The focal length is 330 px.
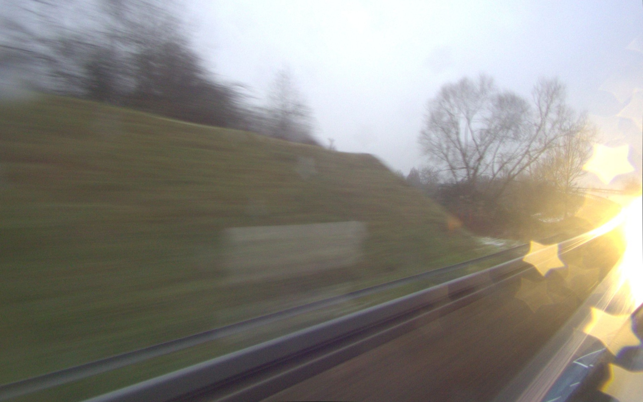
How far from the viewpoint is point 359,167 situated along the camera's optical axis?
39.2 ft

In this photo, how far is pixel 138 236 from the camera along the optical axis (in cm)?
504

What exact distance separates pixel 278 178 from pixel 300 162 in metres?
1.57

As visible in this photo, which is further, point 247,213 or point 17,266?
point 247,213

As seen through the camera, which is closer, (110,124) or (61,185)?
(61,185)

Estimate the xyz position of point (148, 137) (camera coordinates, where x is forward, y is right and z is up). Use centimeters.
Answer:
(713, -361, 122)

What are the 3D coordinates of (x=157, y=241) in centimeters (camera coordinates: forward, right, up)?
(510, -245, -66)

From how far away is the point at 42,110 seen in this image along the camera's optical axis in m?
6.27

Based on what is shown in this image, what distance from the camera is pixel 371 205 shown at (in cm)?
975

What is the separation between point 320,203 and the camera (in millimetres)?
8401

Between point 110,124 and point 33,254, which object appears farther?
point 110,124

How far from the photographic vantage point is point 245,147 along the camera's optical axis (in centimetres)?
876

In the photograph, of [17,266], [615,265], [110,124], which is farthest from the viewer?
[615,265]

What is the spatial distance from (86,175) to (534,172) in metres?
30.9

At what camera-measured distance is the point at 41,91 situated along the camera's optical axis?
6580 millimetres

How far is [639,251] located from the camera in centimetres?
936

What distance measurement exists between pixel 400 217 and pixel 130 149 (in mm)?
7428

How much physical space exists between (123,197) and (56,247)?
1.38m

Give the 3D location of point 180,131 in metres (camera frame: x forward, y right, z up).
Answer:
(7.92, -3.27, 1.50)

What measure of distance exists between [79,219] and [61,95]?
3.57m

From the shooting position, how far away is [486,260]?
35.4ft

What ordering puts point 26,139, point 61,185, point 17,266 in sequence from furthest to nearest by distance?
point 26,139 → point 61,185 → point 17,266

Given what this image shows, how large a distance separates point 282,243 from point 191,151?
3034mm
